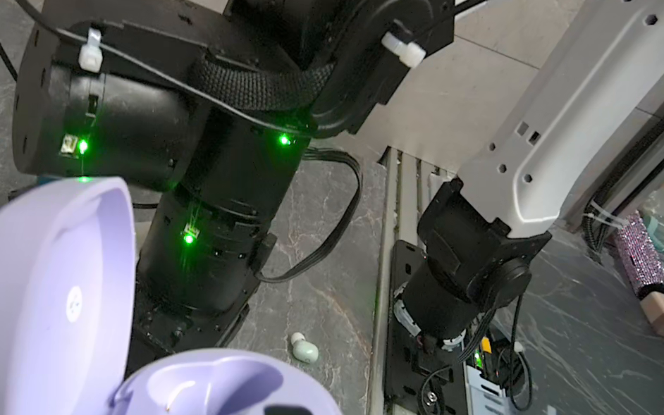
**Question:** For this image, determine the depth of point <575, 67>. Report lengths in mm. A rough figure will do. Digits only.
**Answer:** 338

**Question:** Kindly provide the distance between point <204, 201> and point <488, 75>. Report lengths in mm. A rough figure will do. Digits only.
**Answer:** 575

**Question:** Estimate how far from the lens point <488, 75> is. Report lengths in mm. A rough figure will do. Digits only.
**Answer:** 691

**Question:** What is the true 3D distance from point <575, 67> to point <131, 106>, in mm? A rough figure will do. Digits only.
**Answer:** 290

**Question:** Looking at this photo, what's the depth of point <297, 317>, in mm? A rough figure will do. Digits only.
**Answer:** 444

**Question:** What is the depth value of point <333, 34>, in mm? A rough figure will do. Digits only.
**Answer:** 168

